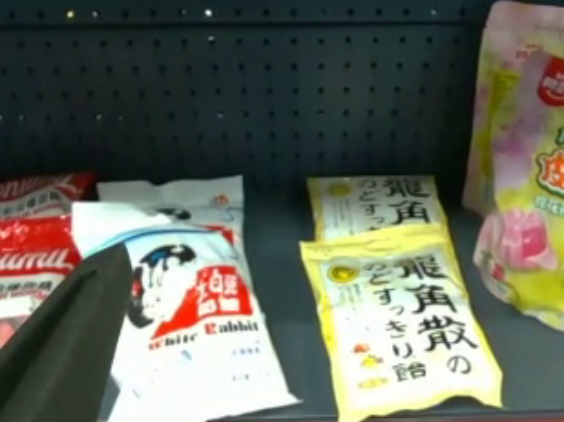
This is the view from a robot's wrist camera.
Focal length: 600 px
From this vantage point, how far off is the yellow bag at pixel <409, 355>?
43.1 cm
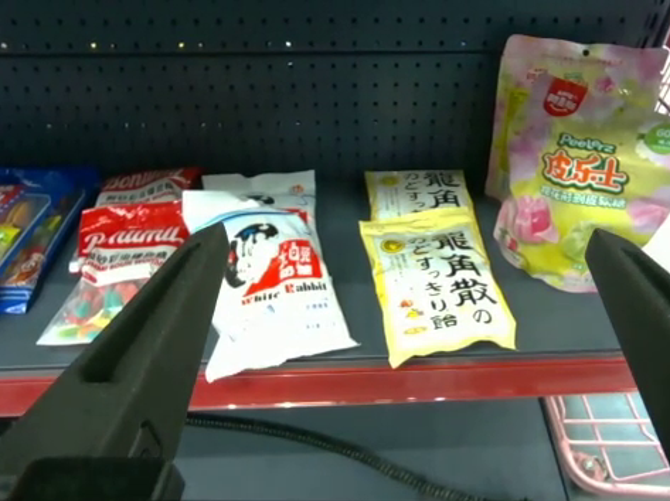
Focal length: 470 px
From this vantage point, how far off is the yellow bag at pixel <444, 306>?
43.4 cm
